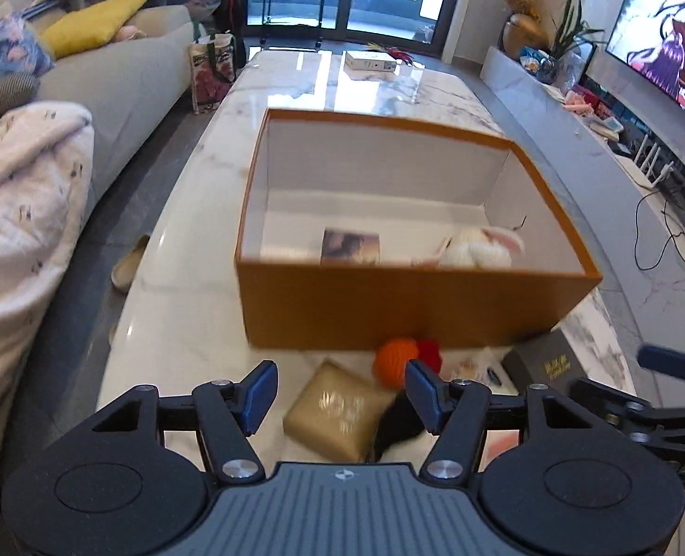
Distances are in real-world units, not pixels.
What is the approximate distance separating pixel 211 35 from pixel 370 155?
53.43 inches

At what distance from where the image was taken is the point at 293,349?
0.288 metres

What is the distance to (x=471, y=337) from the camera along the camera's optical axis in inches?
11.50

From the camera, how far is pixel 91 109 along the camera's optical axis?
24.44 inches

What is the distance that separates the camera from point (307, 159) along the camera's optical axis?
1.231ft

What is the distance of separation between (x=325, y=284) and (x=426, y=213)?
251mm

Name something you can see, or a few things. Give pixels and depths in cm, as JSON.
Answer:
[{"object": "orange ball", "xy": [395, 362], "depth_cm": 25.7}, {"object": "tan packet", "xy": [337, 413], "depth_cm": 22.1}, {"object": "orange box", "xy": [416, 309], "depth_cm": 24.7}, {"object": "plush rabbit", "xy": [479, 251], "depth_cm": 29.1}, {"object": "marble table", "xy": [192, 327], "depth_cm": 29.1}, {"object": "red ball", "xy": [430, 350], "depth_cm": 26.0}]

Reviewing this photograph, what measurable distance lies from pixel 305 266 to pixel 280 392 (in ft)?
0.402

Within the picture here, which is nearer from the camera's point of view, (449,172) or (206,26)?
(449,172)

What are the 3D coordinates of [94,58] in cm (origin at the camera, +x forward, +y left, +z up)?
(74.4, 80.2, 71.9)

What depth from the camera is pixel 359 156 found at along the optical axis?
1.236 ft

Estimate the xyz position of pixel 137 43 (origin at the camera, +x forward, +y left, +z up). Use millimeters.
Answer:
(849, 710, 819)

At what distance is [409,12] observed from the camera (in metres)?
2.245

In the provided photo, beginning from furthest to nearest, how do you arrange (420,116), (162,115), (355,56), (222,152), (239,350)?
1. (162,115)
2. (355,56)
3. (420,116)
4. (222,152)
5. (239,350)

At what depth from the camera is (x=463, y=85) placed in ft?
2.644

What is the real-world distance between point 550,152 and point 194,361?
6.058ft

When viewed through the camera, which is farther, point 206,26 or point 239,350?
point 206,26

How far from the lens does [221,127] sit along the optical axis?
50.4 cm
